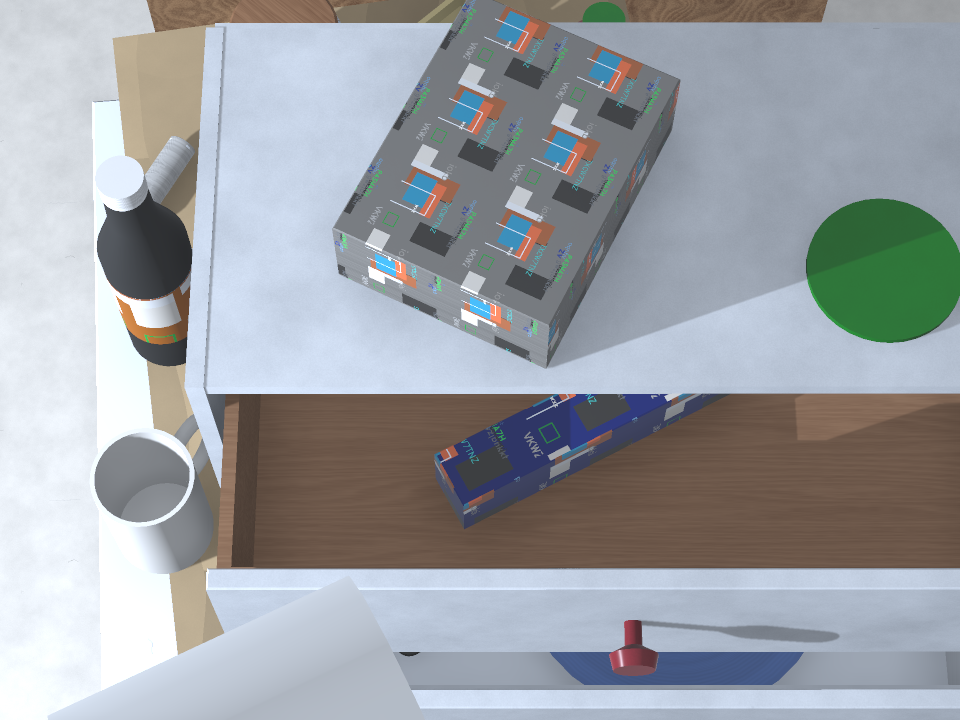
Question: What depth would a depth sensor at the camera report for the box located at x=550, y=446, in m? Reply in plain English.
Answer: The depth of the box located at x=550, y=446 is 1.23 m.

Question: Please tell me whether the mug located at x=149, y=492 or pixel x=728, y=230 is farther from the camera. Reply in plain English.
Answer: Of the mug located at x=149, y=492 and pixel x=728, y=230, the more distant from the viewpoint is the mug located at x=149, y=492.

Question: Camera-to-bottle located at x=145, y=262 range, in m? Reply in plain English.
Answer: In this image, the depth of the bottle located at x=145, y=262 is roughly 1.33 m.

